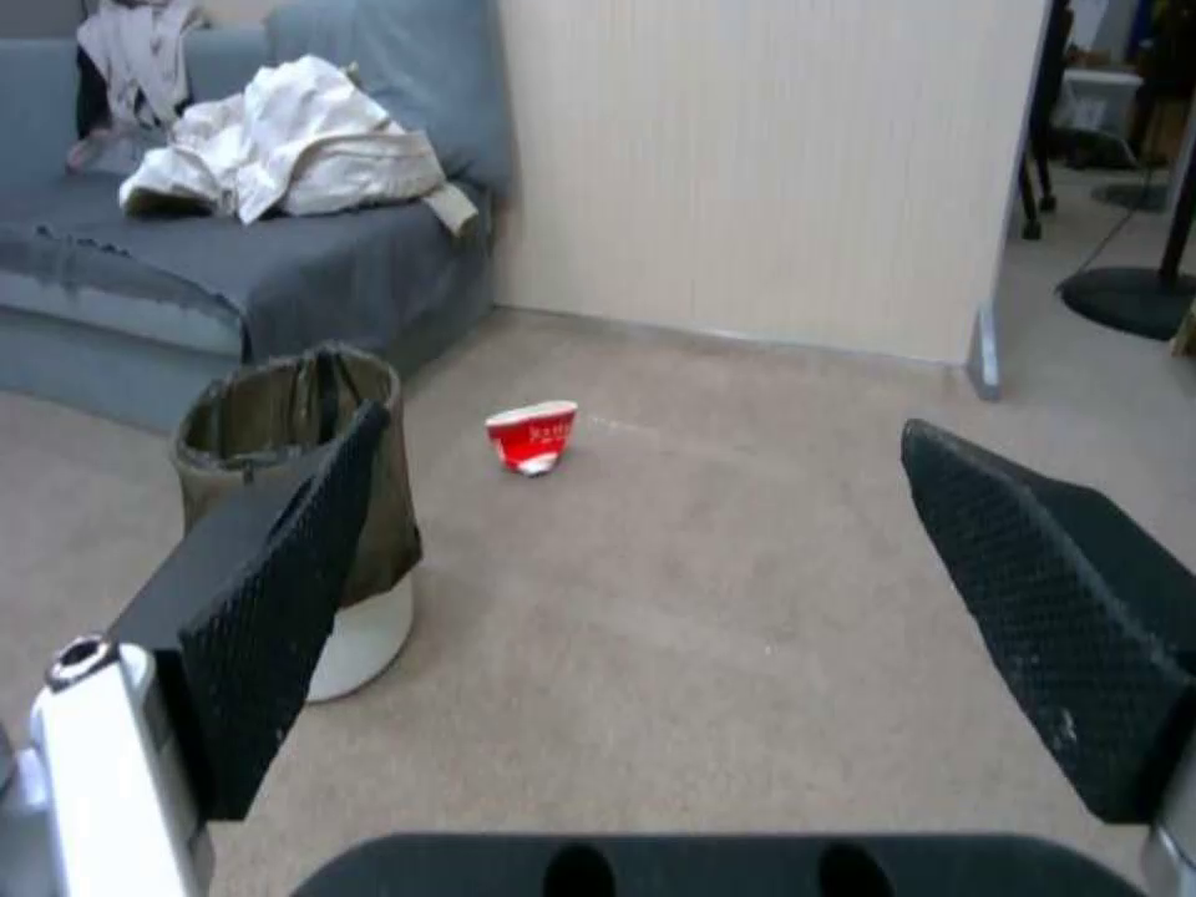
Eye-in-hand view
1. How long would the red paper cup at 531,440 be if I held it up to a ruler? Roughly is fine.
Roughly 128 millimeters.
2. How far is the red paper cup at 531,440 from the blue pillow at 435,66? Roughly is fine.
Roughly 762 millimeters.
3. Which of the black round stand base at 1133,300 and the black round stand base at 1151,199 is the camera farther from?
The black round stand base at 1151,199.
